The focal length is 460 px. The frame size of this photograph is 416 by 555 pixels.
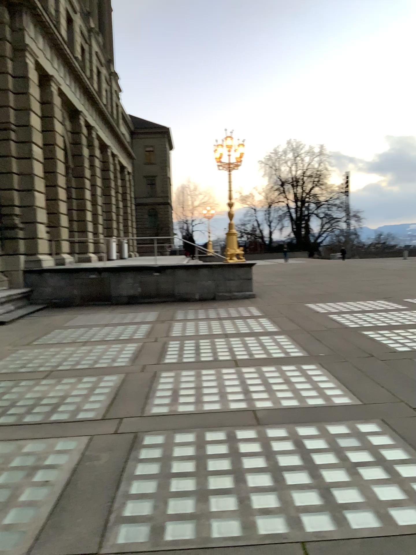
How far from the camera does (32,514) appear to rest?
2.92 meters

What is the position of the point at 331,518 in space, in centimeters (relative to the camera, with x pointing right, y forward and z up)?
(74, 275, -146)

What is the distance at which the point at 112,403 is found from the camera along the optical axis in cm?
493

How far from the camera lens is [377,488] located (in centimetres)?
307

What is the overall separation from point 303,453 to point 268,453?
268 mm

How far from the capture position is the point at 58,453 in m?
3.79

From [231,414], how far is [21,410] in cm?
224

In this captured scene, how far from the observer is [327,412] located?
4.42m

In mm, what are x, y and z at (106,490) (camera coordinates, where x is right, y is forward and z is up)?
(-693, 3182, -1500)

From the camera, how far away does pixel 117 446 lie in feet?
12.7

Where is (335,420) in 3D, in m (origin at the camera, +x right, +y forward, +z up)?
(1.17, 4.21, -1.36)

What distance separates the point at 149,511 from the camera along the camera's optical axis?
2.91 meters

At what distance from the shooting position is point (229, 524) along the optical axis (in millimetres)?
2711

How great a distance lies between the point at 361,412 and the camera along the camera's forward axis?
4383 mm
